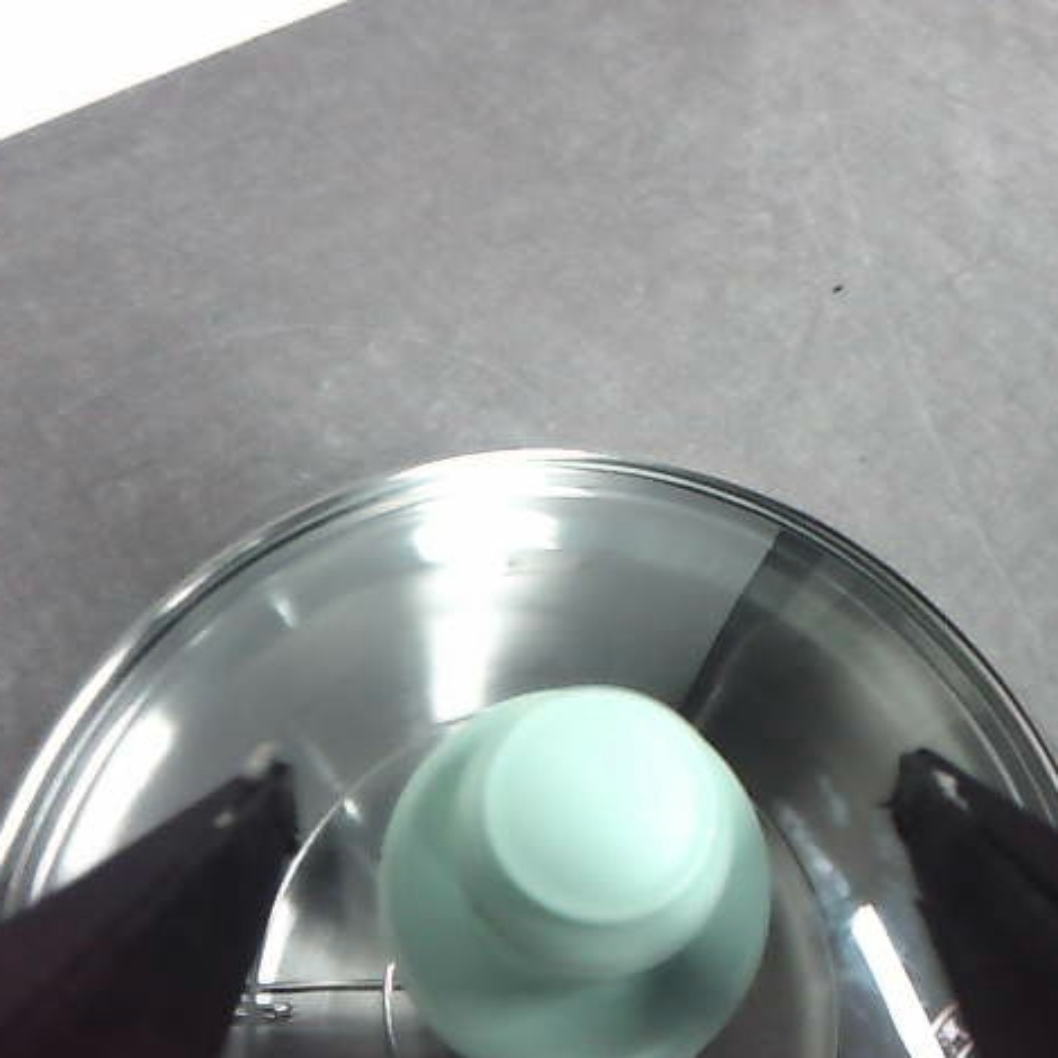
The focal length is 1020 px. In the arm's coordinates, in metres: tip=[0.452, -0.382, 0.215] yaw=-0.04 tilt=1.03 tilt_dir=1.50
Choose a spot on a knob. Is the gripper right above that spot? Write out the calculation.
Knob: pixel (577, 870)
Spot straight below the gripper: (606, 786)
Error right in the image ≈ -0.003 m
Error up in the image ≈ -0.013 m
Image right, in the arm's axes = (cos(yaw), sin(yaw)) = (cos(-0.04), sin(-0.04)) = (0.999, -0.040)
Image up, in the arm's axes = (-sin(yaw), cos(yaw)) = (0.040, 0.999)
Move = error right × image right + error up × image up = -0.003 × (0.999, -0.040) + (-0.013) × (0.040, 0.999) = (-0.004, -0.013) m
Target = tip + move = (0.452, -0.382) + (-0.004, -0.013) = (0.448, -0.395) m
Length of the move = √((-0.004)² + (-0.013)²) = 0.014 m
Lined up (within 0.02 m)? 0.014 < 0.02, so yes
